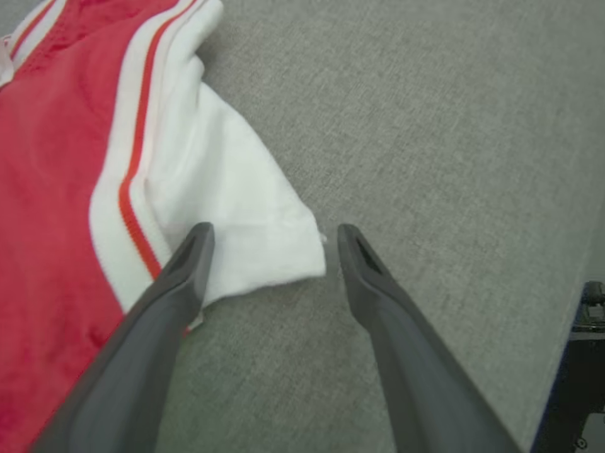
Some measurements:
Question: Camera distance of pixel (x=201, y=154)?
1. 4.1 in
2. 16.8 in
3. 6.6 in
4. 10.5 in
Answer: 1

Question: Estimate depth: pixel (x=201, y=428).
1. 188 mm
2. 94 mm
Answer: 2

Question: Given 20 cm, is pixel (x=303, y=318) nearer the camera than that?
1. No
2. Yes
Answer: 2

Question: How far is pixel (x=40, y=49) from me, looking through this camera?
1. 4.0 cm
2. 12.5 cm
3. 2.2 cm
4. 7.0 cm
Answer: 2

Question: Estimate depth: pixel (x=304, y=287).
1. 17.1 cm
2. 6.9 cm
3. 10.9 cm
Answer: 3

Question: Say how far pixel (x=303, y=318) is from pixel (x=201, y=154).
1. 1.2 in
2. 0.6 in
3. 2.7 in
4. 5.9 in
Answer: 3

